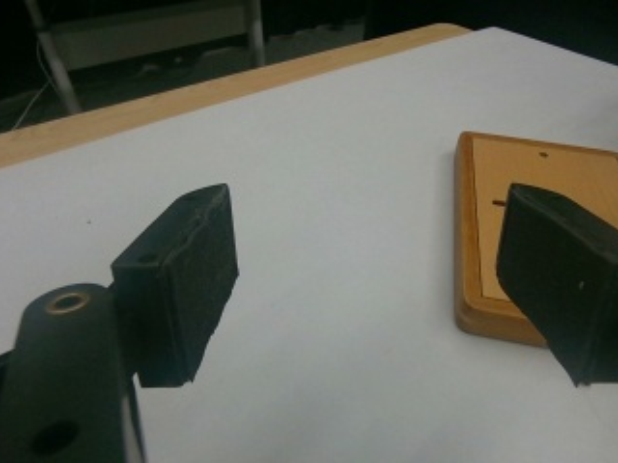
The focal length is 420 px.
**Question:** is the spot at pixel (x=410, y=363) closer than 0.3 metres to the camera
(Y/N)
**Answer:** Y

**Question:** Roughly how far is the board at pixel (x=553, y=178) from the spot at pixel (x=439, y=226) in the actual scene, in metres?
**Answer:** 0.087 metres

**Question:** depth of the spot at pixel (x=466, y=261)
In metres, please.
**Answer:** 0.212 metres

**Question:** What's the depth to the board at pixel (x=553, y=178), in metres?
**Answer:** 0.267 metres

